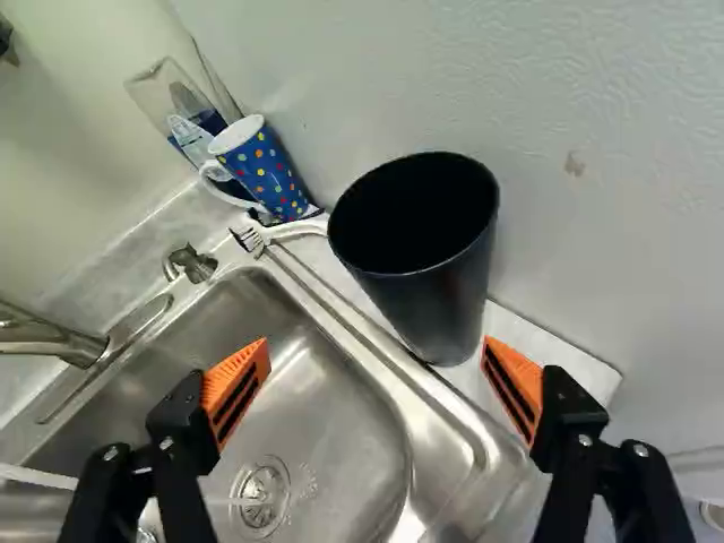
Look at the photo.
(1) Looking at this photo, would you say the fork seen at (x=261, y=234) is nearer to the camera than the spot at pixel (x=191, y=439)? Write 1 for yes and 0 for no.
Solution: 0
(2) What's the camera's distance to the blue dotted mug seen at (x=257, y=166)? Use centimetres. Leave out the unit.
Solution: 37.7
(3) depth of the spot at pixel (x=93, y=190)
Use centimetres. Leave out the unit.
Solution: 40.7
(4) Give me the range from the camera to the spot at pixel (x=450, y=510). Use centimetres. Leave out the unit.
Solution: 19.6
(5) In the actual world, the blue dotted mug seen at (x=257, y=166) is how far from the fork seen at (x=261, y=234)? Use centimetres. Leave out the unit.
Solution: 9.9
(6) camera to the spot at pixel (x=554, y=313) distance pls
Use centimetres. Leave out the unit.
Solution: 22.0
